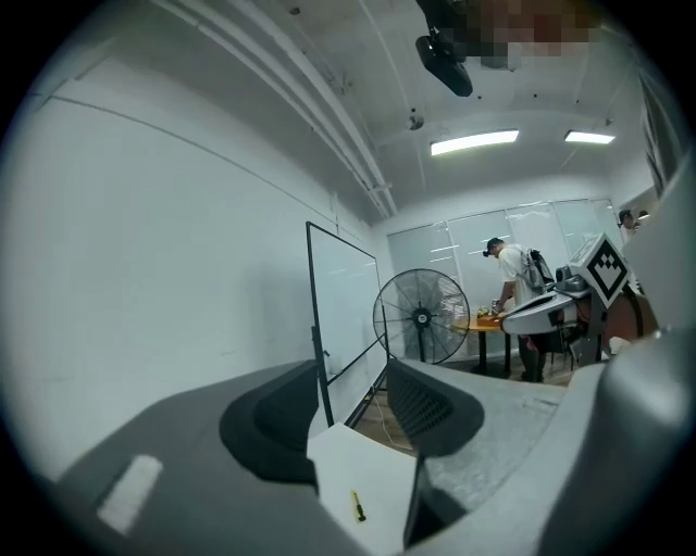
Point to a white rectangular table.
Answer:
(347, 462)

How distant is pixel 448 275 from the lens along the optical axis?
2.37m

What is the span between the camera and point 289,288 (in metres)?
1.06

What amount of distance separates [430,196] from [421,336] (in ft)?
8.19

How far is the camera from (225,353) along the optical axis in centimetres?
61.5

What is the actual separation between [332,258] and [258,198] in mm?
642

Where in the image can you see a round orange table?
(492, 323)

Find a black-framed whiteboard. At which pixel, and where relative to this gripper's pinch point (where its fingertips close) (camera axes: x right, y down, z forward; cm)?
(347, 311), offset (-2.2, 15.8, 98.0)

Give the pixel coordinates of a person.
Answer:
(512, 277)

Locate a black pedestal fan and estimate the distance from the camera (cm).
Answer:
(421,318), 120.8 cm

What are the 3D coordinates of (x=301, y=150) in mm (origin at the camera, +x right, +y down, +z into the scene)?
(-516, -1408, 1471)

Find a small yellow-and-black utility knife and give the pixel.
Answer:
(357, 507)

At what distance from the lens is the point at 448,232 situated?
7.866 ft

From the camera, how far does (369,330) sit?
53.82 inches

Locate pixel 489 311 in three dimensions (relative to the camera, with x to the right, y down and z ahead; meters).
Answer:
(1.954, 0.436, 1.858)

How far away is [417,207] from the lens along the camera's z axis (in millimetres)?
2648

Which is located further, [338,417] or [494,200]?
[494,200]

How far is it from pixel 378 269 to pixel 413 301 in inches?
65.47

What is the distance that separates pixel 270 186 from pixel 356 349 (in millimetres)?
1326

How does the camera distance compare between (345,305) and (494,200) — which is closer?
(345,305)

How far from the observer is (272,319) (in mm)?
894

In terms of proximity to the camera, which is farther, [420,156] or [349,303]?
[420,156]

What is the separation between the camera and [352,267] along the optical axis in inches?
50.70
